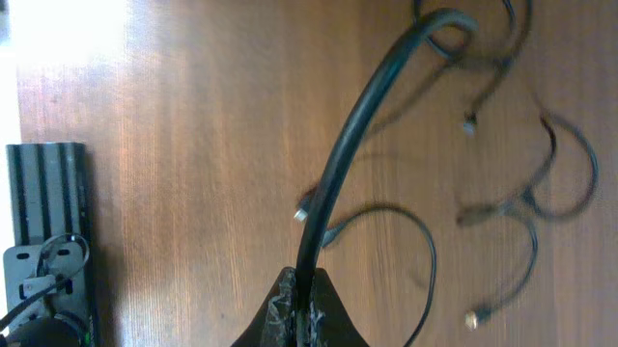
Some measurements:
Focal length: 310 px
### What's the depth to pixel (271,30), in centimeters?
37.3

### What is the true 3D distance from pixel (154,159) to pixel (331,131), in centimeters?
20.8

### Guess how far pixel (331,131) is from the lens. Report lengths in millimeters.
388

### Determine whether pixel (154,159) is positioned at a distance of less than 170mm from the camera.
Nope.

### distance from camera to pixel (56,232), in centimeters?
31.2

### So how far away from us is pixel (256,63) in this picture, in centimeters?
37.0

